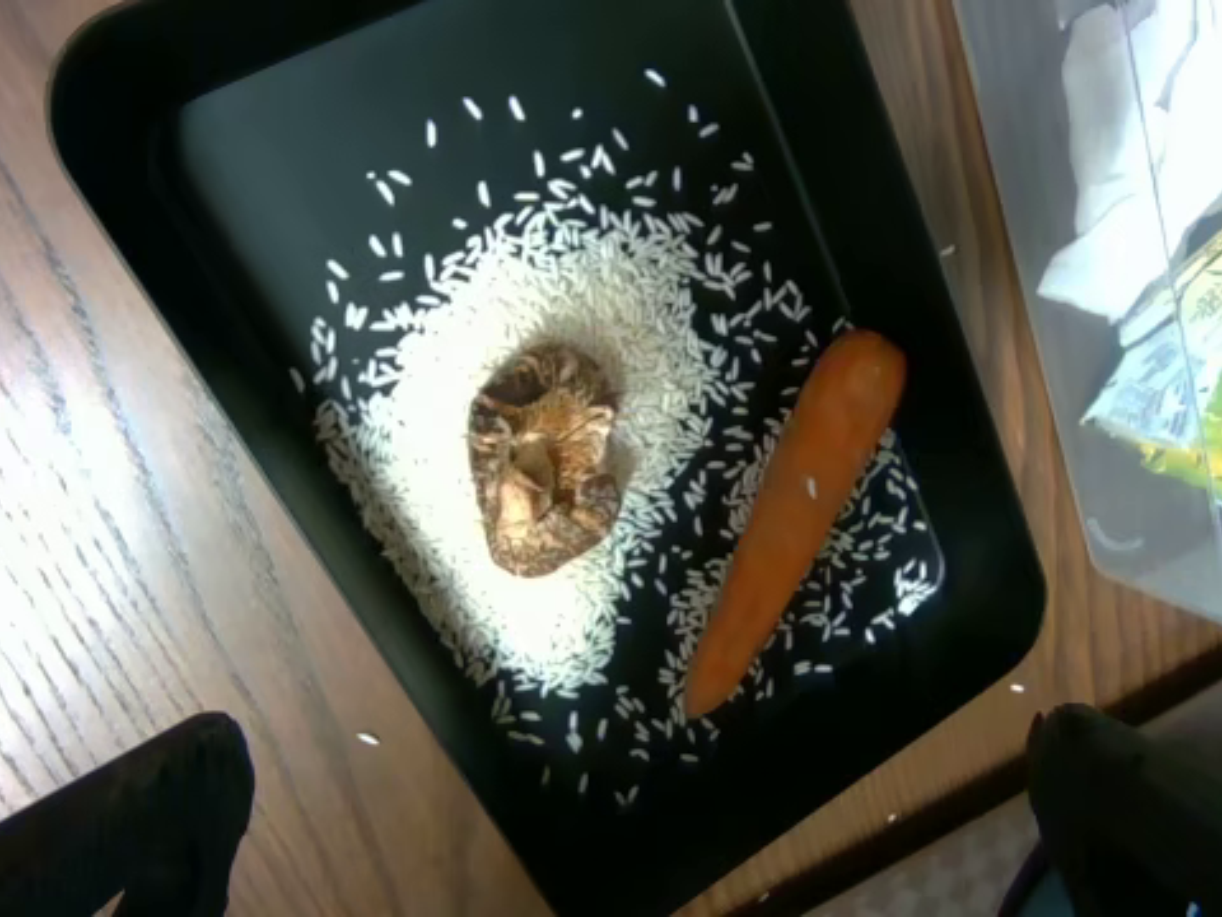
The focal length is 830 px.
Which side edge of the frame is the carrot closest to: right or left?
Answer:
right
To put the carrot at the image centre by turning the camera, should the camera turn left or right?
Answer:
right
